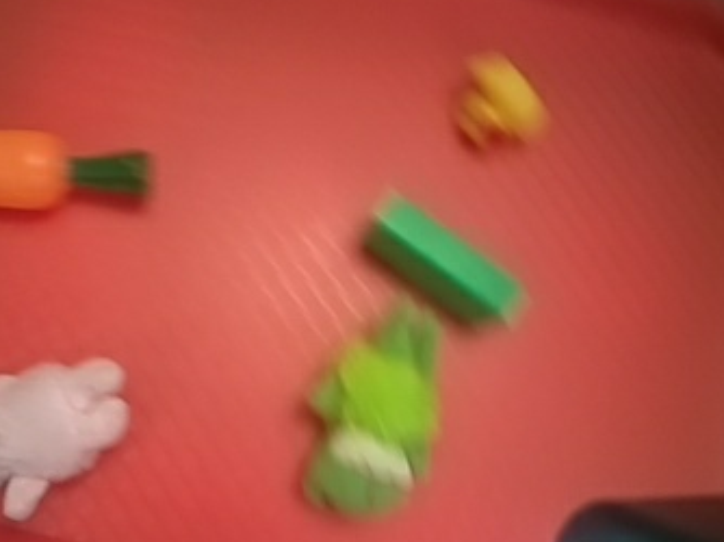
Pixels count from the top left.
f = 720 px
| camera-to-point at x=337, y=72 distance (millimeters) | 298 |
| the point at x=107, y=324 distance from viewpoint (millimeters) | 264 |
| measured depth of the point at x=436, y=341 (millimeters) | 264 |
| depth at the point at x=261, y=269 (millimeters) | 278 |
| the point at x=59, y=100 depth estimate (millimeters) | 276 |
| straight-line distance the point at x=436, y=341 to the point at x=202, y=313 (millimeters) | 89 |
